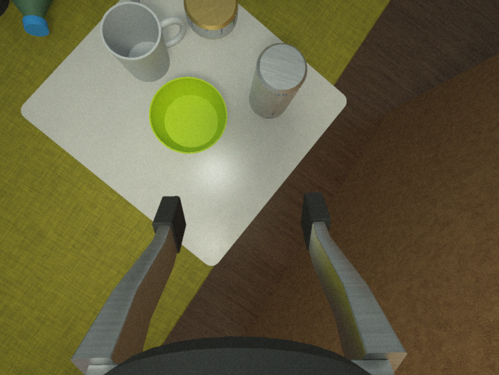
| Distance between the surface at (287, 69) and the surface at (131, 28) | 252 mm |
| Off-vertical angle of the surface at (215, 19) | 90 deg |
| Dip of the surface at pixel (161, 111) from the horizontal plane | 64 deg |
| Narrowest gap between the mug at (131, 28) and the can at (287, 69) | 125 mm |
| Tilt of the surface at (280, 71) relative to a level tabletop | 0 deg |
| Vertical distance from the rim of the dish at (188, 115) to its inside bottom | 34 mm |
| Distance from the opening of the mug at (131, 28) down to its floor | 83 mm |
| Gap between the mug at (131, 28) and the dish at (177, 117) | 27 mm |
